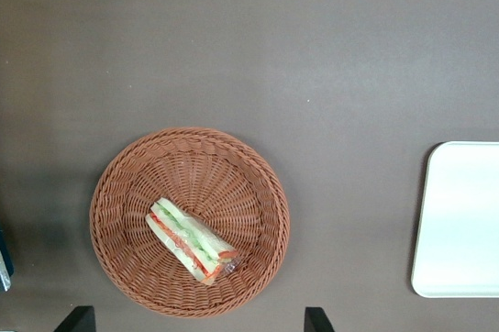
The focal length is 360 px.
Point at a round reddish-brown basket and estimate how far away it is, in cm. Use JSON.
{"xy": [117, 249], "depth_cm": 55.2}
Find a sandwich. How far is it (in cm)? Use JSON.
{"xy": [192, 241], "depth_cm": 48.4}
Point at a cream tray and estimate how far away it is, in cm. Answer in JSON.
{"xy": [474, 222], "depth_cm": 58.1}
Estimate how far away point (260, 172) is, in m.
0.504
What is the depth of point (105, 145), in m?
0.546
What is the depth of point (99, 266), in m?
0.591
